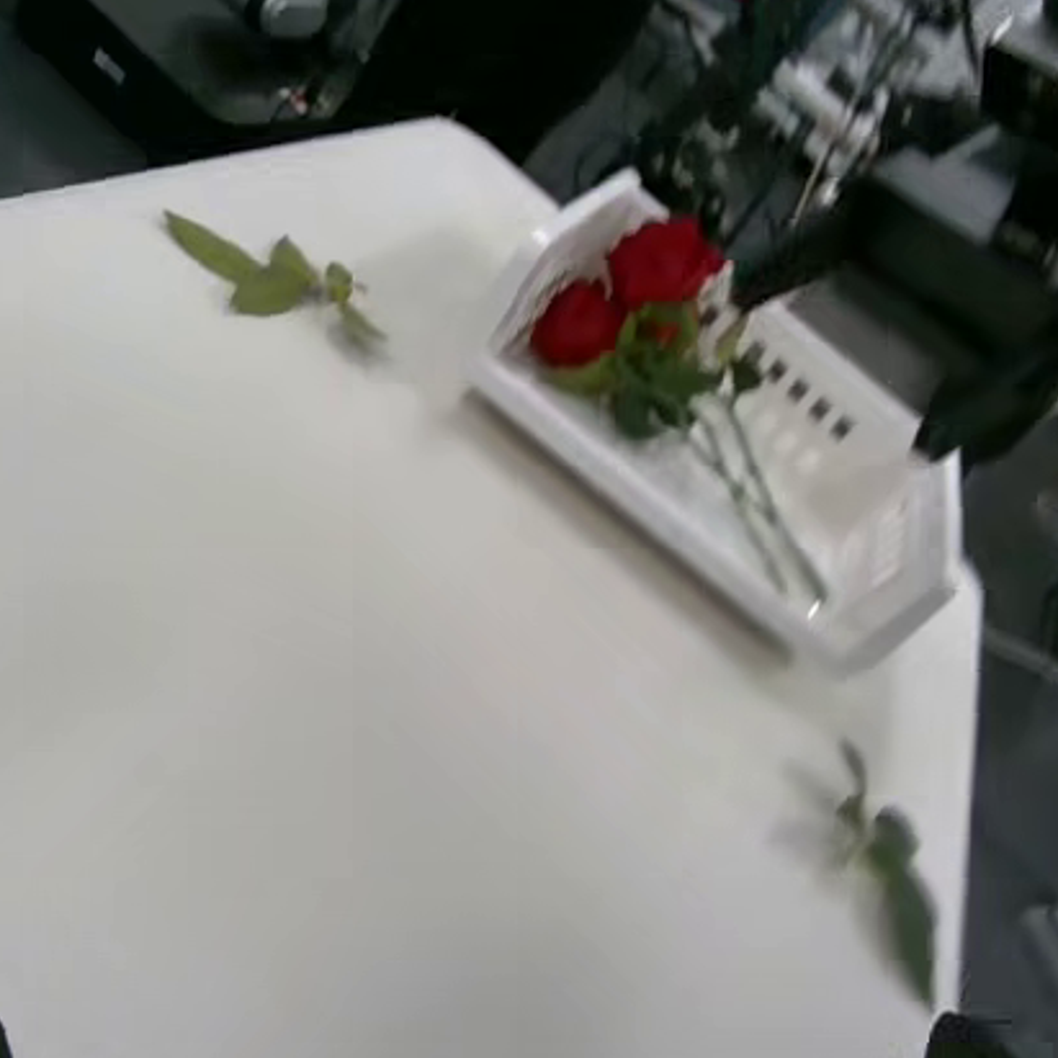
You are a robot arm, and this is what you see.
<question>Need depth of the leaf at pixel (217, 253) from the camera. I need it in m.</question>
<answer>Looks like 0.664 m.</answer>
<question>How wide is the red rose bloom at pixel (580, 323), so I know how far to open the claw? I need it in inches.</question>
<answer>It measures about 2.8 in.</answer>
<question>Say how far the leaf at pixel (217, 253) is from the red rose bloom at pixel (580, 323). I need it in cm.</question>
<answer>Approximately 26.9 cm.</answer>
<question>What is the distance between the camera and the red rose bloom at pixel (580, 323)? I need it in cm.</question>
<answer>About 76.2 cm.</answer>
